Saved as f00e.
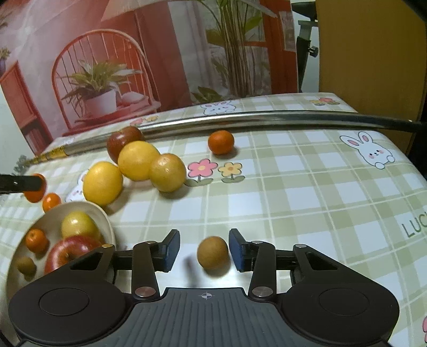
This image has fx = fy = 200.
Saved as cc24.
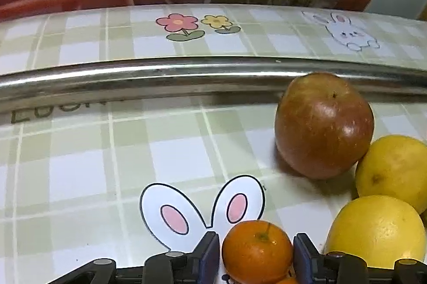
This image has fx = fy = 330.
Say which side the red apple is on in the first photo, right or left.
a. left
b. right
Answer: a.
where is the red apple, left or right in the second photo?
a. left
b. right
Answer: b.
